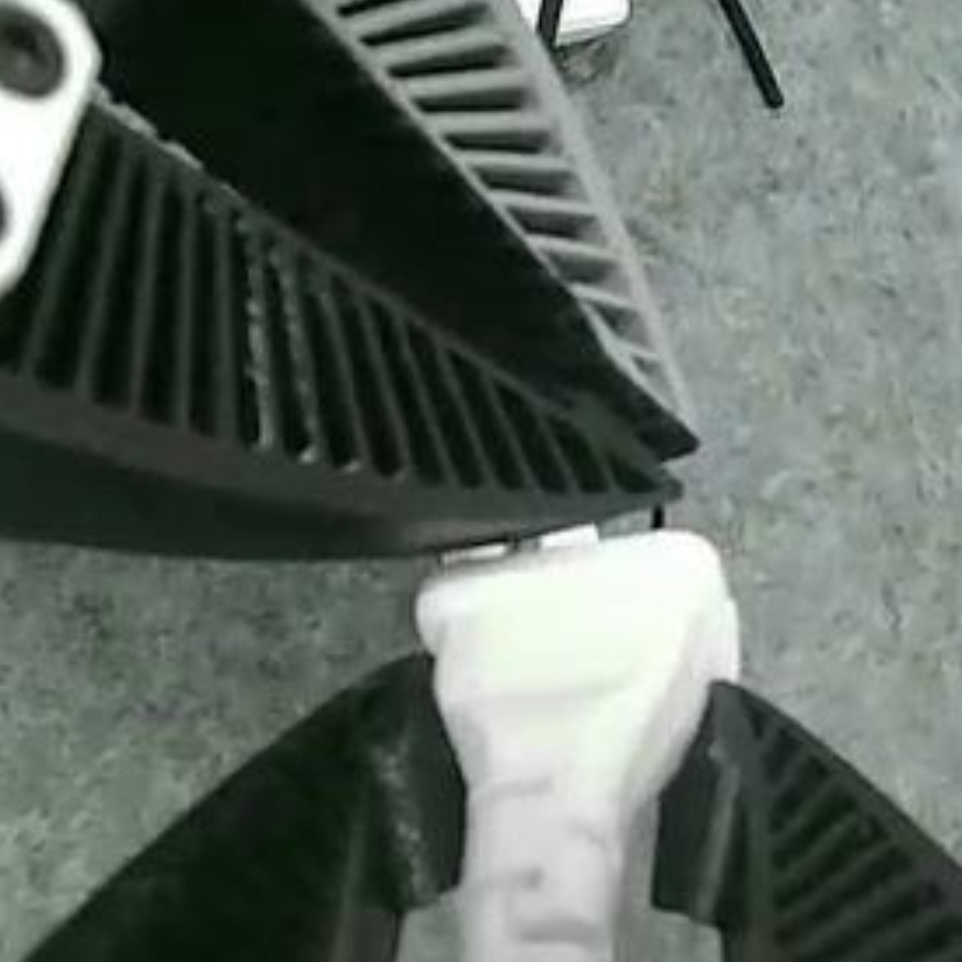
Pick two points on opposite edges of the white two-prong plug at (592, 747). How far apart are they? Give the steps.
Physical size ≈ 3.3 cm
Edge pixels: (567, 534), (615, 933)
Size in pixels = √((615 - 567)² + (933 - 534)²) = 402 px
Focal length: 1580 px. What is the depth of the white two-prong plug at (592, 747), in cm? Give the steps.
Depth = focal length · physical size / size in pixels = 1580 · 3.3 / 402 = 13.0 cm
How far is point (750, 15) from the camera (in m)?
0.38
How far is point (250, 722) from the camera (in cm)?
31.2
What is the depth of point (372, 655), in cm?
32.5
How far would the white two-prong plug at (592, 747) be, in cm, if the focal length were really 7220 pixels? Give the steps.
Depth = focal length · physical size / size in pixels = 7220 · 3.3 / 402 = 59.3 cm
